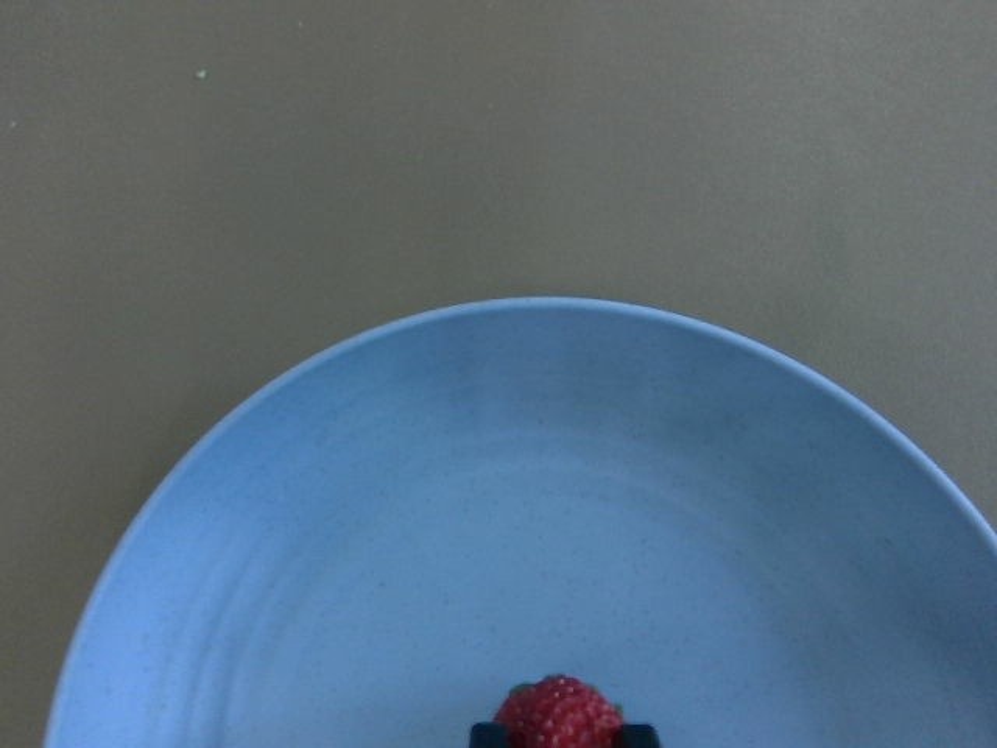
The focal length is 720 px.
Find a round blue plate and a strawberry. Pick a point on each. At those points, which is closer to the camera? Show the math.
Round blue plate: pixel (486, 497), depth ≈ 18.8 cm
Strawberry: pixel (555, 712), depth ≈ 14.4 cm
Comparison: 14.4 < 18.8
Answer: strawberry
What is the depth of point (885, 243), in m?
0.194
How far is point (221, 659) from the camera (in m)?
0.186
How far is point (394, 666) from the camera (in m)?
0.184
